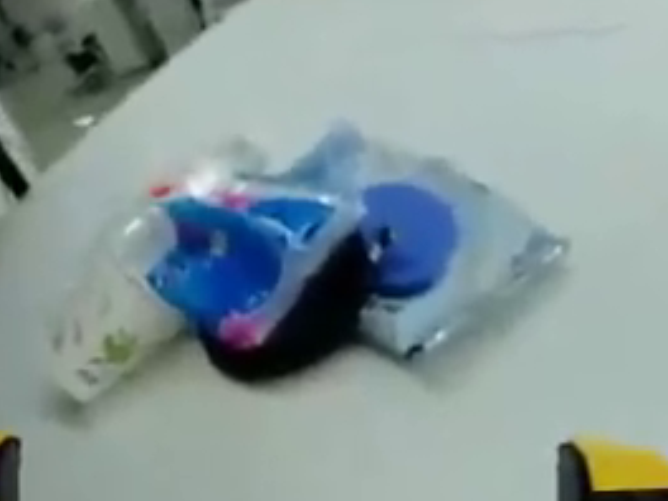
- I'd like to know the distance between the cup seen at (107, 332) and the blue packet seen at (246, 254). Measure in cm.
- It's about 9.4 cm.
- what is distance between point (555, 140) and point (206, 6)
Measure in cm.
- My estimate is 291.7 cm.
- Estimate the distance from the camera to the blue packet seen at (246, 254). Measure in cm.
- About 31.1 cm.
